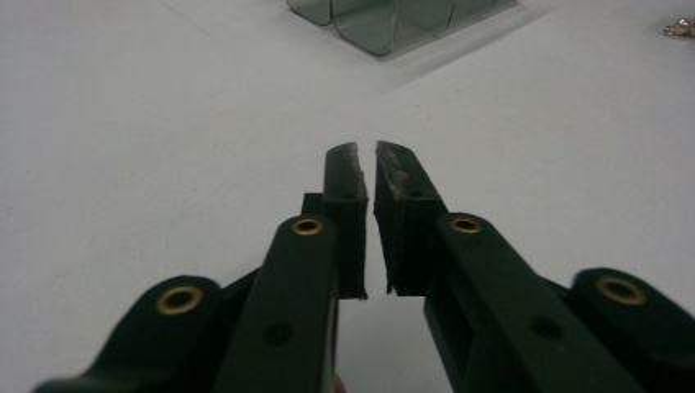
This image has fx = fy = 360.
(1) Distance of the point at x=659, y=262 relative to the point at x=343, y=361? In mm, please. No need to be exact. Tell me briefly.
Solution: The distance is about 135 millimetres.
(2) Estimate depth: the point at x=659, y=262. In mm, please. No need to be exact. Tell me briefly.
Solution: 145 millimetres.
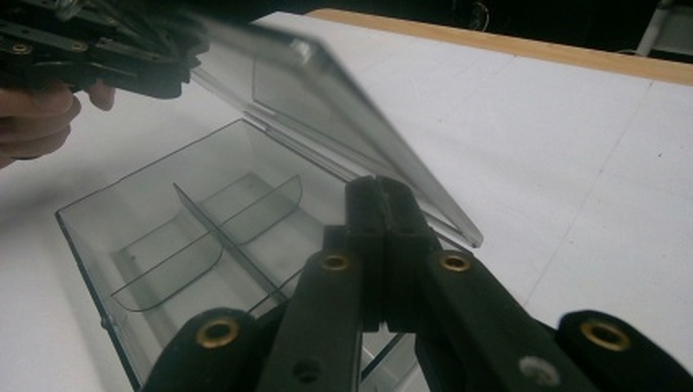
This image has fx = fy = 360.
(3) Distance of the point at x=445, y=286 relative to the point at x=597, y=77? In mm, please. No need to be exact. Tell me briefly.
Solution: The distance is about 358 millimetres.
(4) Estimate depth: the point at x=597, y=77. In mm, please. No need to be exact. Tell me briefly.
Solution: 324 millimetres.
